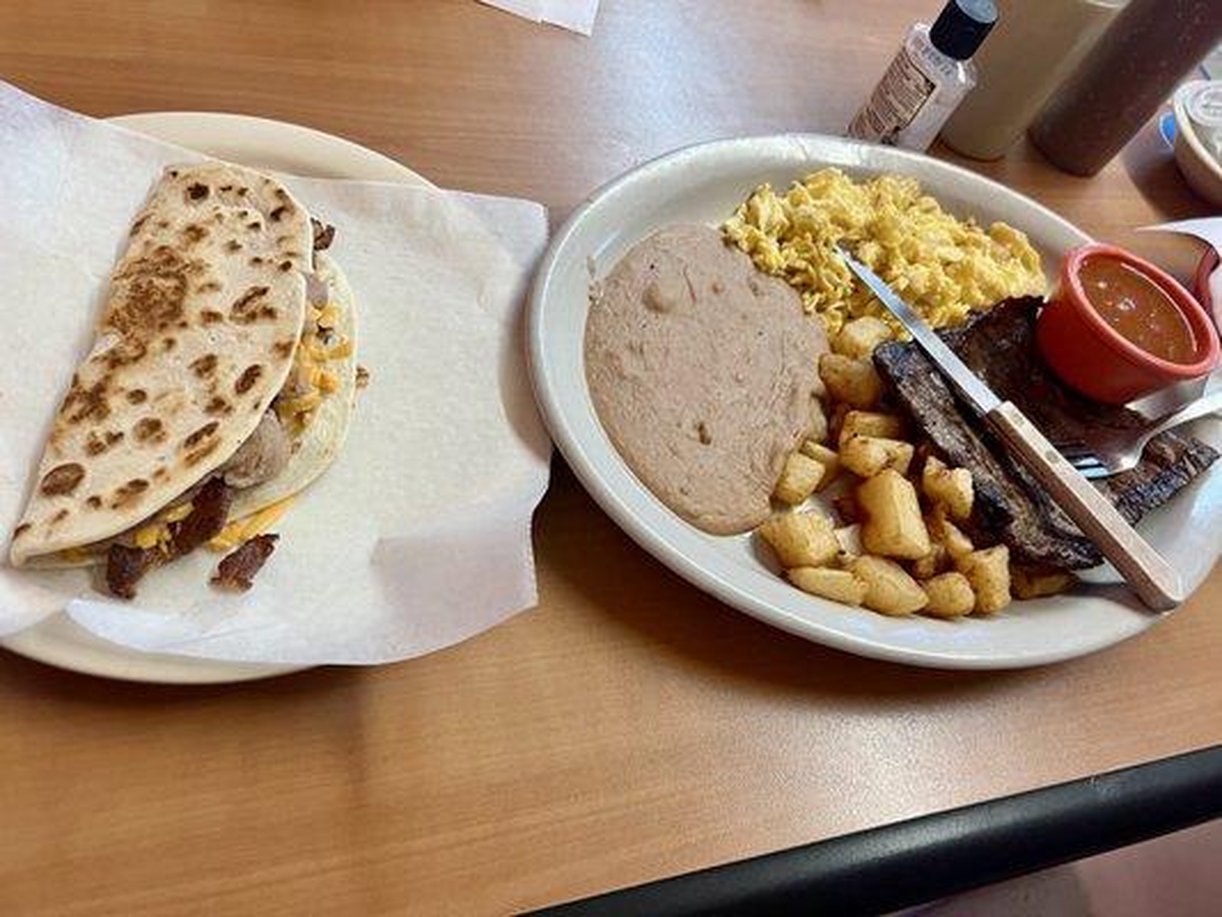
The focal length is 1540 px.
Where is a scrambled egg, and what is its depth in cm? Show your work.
Pixel: (886, 246)
Edges: (727, 221), (1044, 280)
Apparent size = √((1044 − 727)² + (280 − 221)²) = 322 px
Real size ≈ 14.9 cm
Distance = focal length × real size ÷ apparent size = 1540 × 14.9 ÷ 322 = 71.3 cm
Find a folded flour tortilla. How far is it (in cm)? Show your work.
Pixel: (198, 374)
Edges: (88, 562), (294, 200)
Apparent size = √((294 − 88)² + (562 − 200)²) = 417 px
Real size ≈ 15.8 cm
Distance = focal length × real size ÷ apparent size = 1540 × 15.8 ÷ 417 = 58.4 cm
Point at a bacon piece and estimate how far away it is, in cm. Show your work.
Pixel: (179, 539)
Edges: (106, 585), (232, 494)
Apparent size = √((232 − 106)² + (585 − 494)²) = 155 px
Real size ≈ 5.6 cm
Distance = focal length × real size ÷ apparent size = 1540 × 5.6 ÷ 155 = 55.6 cm
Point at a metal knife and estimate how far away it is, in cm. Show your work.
Pixel: (1044, 461)
Edges: (837, 246), (1177, 604)
Apparent size = √((1177 − 837)² + (604 − 246)²) = 494 px
Real size ≈ 19.7 cm
Distance = focal length × real size ÷ apparent size = 1540 × 19.7 ÷ 494 = 61.4 cm
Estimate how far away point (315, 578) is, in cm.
54.8
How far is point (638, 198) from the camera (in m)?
0.687
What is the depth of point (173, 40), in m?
0.694
